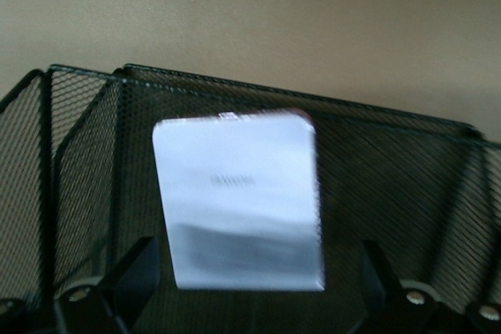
As far as I can tell, the pale flip phone seen at [235, 200] is 15.5cm from the camera.
The physical width of the pale flip phone seen at [235, 200] comes out to 7.3cm.
